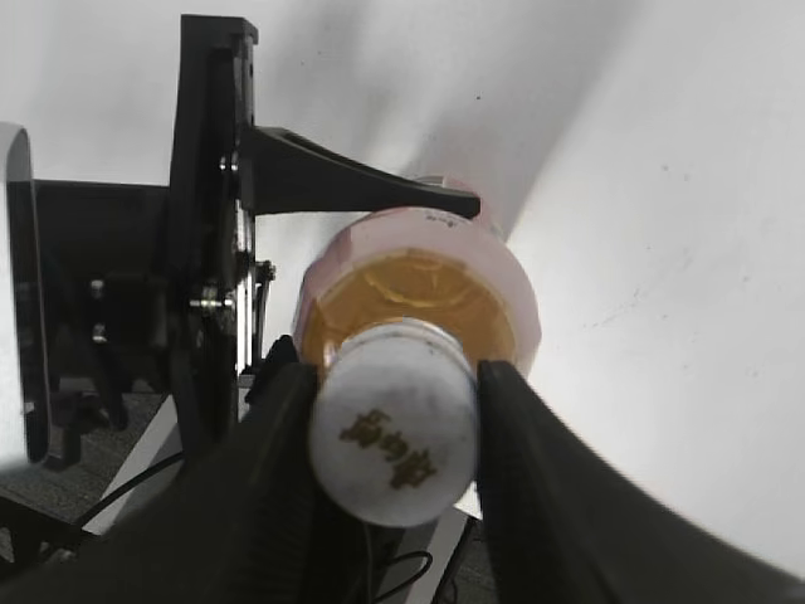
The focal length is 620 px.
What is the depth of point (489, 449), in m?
0.11
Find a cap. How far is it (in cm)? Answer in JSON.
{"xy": [393, 438], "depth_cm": 10.2}
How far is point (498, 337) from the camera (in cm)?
14.2
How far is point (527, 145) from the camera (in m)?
0.30
